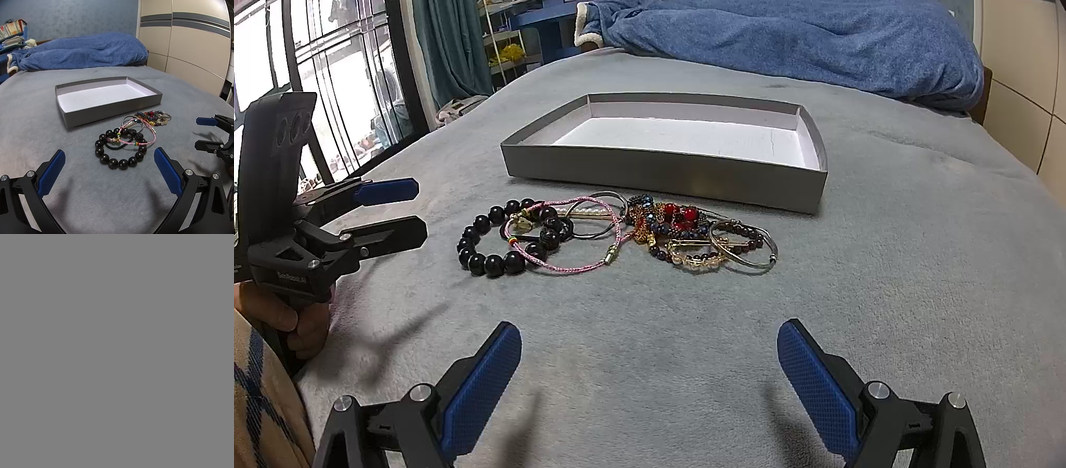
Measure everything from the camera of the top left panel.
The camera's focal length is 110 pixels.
Question: Estimate the distance from the camera to the shallow grey box located at (77, 118). Measure in millimeters. A rough figure will do. Format: JSON
Answer: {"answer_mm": 201}

Question: Estimate the distance from the camera to the spot at (112, 130). Measure in millimeters. A rough figure will do. Format: JSON
Answer: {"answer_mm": 196}

Question: Estimate the distance from the camera to the blue blanket located at (81, 52). Measure in millimeters. A rough figure will do. Format: JSON
Answer: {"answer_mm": 826}

Question: Estimate the distance from the camera to the spot at (145, 66). Measure in millimeters. A rough figure will do. Format: JSON
Answer: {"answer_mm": 1063}

Question: Estimate the distance from the camera to the spot at (81, 42). Measure in millimeters. A rough figure will do. Format: JSON
Answer: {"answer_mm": 917}

Question: Estimate the distance from the camera to the spot at (93, 54). Measure in millimeters. A rough figure will do. Format: JSON
Answer: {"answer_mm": 881}

